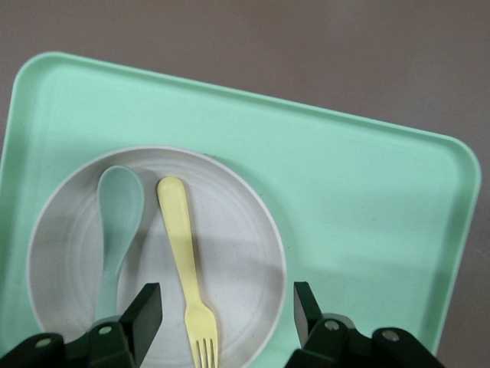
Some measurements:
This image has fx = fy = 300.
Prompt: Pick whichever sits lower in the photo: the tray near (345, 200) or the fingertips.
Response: In the photo, the fingertips appear lower than the tray near (345, 200).

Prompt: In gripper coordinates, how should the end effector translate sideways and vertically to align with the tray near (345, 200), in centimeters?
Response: It's 9.3 centimeters right and 3.7 centimeters up.

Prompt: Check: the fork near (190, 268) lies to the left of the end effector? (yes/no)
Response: Yes.

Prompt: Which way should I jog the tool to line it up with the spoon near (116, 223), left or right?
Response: It's left for the spoon near (116, 223).

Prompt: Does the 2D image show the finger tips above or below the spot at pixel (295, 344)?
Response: In the 2D image, the finger tips are above the spot at pixel (295, 344).

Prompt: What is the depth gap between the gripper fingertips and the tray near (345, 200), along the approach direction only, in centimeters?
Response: The tray near (345, 200): 8.5 centimeters.

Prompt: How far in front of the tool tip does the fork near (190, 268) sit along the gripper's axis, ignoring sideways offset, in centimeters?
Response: I'd say 7.5 centimeters.

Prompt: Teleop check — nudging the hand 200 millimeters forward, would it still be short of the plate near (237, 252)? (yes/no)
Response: No.

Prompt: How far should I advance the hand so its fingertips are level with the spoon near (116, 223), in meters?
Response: 0.071 meters ahead.

